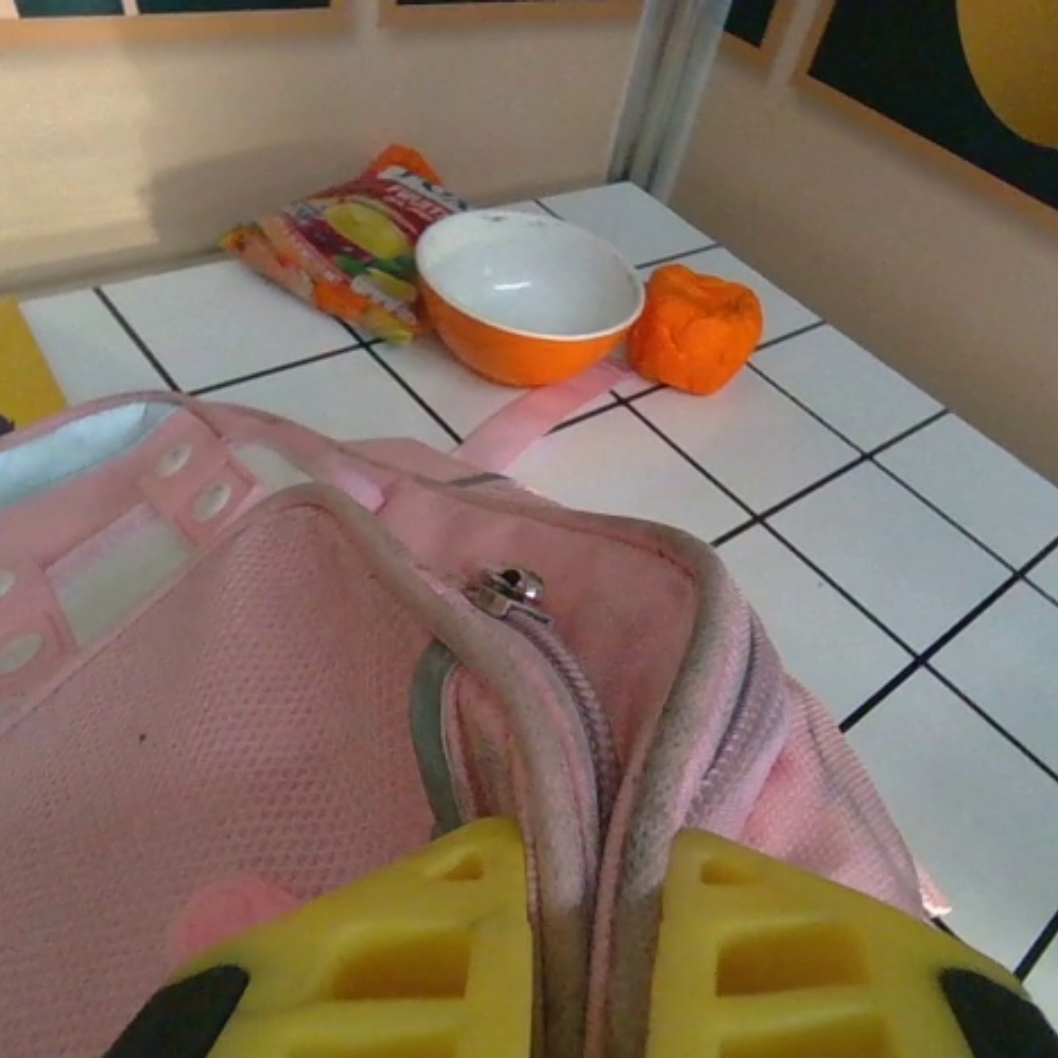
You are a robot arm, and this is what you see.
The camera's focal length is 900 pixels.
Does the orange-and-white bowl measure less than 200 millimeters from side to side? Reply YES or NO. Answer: YES
